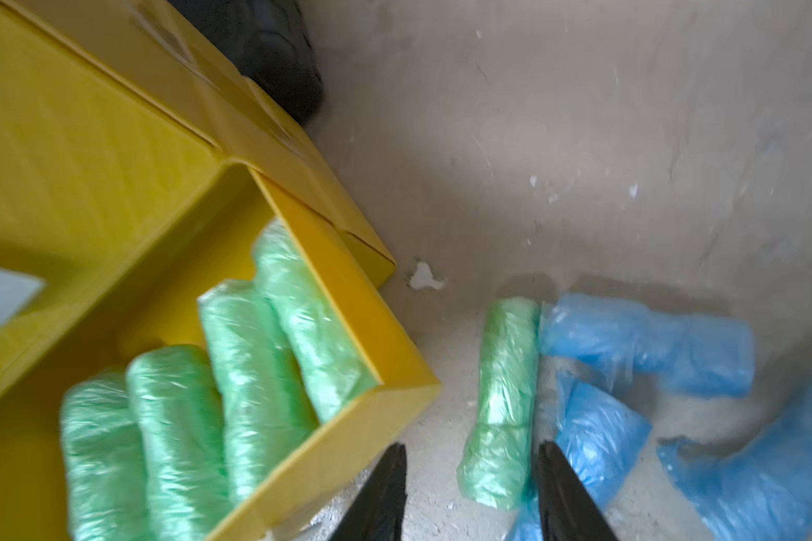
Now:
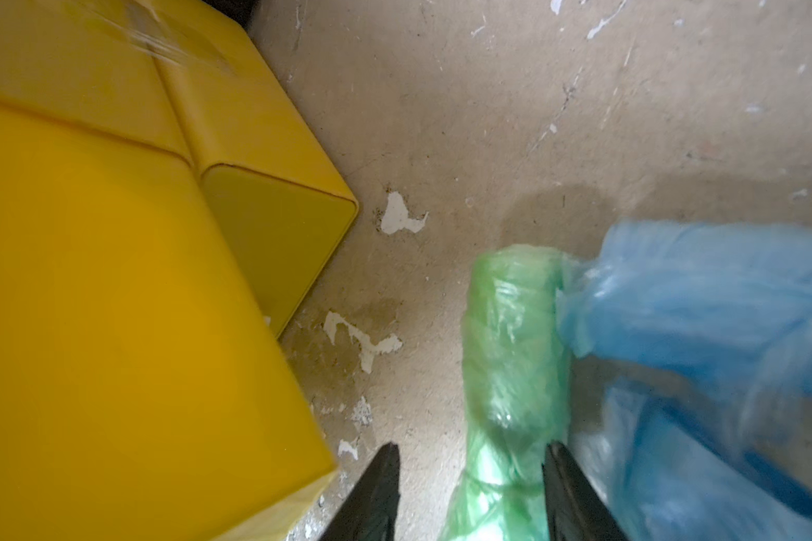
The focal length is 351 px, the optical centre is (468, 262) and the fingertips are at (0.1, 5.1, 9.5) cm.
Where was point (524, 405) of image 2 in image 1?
[517, 378]
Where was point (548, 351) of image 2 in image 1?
[530, 350]
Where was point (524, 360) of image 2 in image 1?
[518, 355]
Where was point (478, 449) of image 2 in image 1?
[489, 406]
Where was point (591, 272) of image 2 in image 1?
[555, 309]
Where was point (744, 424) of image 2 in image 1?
[613, 379]
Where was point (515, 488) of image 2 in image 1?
[509, 426]
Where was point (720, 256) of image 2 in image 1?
[605, 308]
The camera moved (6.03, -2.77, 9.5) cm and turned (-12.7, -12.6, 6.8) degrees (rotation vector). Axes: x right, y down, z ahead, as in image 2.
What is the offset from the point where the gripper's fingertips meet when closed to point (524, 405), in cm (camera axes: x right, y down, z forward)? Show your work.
Same point in image 1: (517, 378)
Lens distortion: small
With the camera's turn undone = (517, 378) rotated by (12.7, 12.6, -6.8) degrees = (605, 289)
Parallax in y = 289 - 405 = -116 px
Pixels from centre = 289 - 262 = 27 px
Depth = (focal length * move down - pixels from centre * move ahead) / parallax = (351 * (-2.77) - 27 * 9.5) / (-116) = (-972.27 - 256.5) / (-116) = -1228.77 / (-116) = 10.6 cm
Right of the camera ≈ 1.7 cm
Down from the camera ≈ 4.0 cm
From the fingertips = (right, down, depth) - fingertips = (1.7, 4.0, 10.6) - (0.1, 5.1, 9.5) = (1.6, -1.1, 1.1) cm
Between the fingers? maybe
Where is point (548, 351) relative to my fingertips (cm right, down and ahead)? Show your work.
Same point in image 1: (530, 350)
Lens distortion: small
With the camera's turn undone = (530, 350) rotated by (12.7, 12.6, -6.8) degrees = (617, 261)
Parallax in y = 261 - 351 = -90 px
Pixels from centre = 261 - 262 = -1 px
Depth = (focal length * move down - pixels from centre * move ahead) / parallax = (351 * (-2.77) - (-1) * 9.5) / (-90) = (-972.27 - (-9.5)) / (-90) = -962.77 / (-90) = 10.7 cm
Right of the camera ≈ 2.4 cm
Down from the camera ≈ 2.5 cm
From the fingertips = (right, down, depth) - fingertips = (2.4, 2.5, 10.7) - (0.1, 5.1, 9.5) = (2.3, -2.6, 1.2) cm
Between the fingers? no
